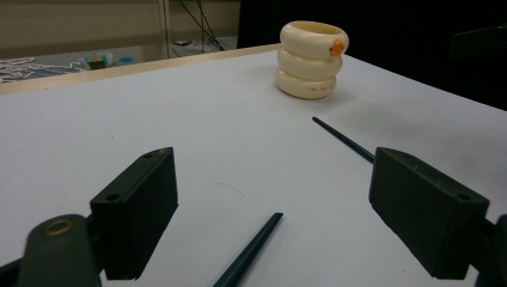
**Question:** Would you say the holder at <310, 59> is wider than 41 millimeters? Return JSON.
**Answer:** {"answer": true}

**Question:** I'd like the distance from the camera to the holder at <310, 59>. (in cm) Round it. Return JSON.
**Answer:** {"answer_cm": 37}

